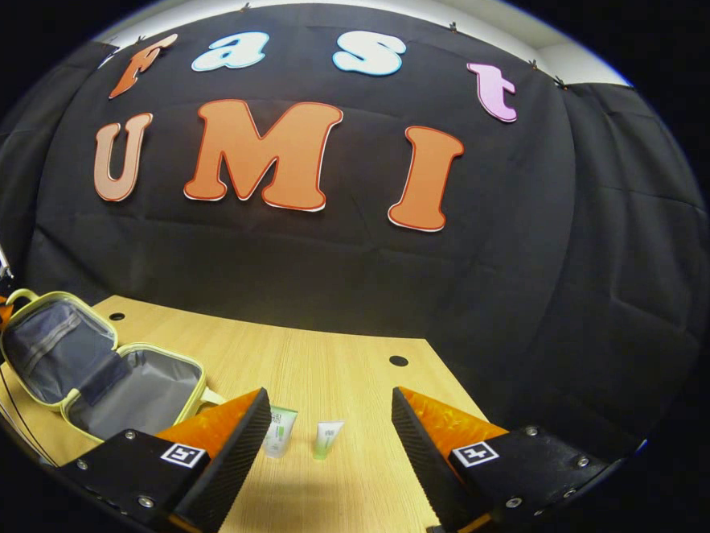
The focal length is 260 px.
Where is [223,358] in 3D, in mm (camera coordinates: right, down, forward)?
(-294, 237, 497)

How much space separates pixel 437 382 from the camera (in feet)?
1.833

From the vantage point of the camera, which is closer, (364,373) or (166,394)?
(166,394)

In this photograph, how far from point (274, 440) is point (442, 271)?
58.7 cm

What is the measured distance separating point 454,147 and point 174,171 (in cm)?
71.0

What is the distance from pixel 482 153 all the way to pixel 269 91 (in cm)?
56.1

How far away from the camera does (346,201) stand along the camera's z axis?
57.8 cm

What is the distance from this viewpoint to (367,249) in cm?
62.7

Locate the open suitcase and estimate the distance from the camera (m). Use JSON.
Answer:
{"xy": [133, 396], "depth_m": 0.270}

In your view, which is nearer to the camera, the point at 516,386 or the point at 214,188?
the point at 214,188

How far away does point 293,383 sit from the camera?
476 millimetres

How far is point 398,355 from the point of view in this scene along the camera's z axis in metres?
0.661

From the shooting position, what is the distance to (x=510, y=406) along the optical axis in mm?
679

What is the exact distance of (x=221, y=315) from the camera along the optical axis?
656 mm

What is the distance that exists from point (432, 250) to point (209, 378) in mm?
622

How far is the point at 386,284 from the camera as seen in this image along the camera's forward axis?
2.190ft

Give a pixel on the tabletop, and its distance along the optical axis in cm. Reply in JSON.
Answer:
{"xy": [326, 368], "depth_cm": 55.3}

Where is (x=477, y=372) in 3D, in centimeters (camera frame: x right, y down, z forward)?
(47.2, 43.9, 81.9)

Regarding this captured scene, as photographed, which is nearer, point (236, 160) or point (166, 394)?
point (166, 394)
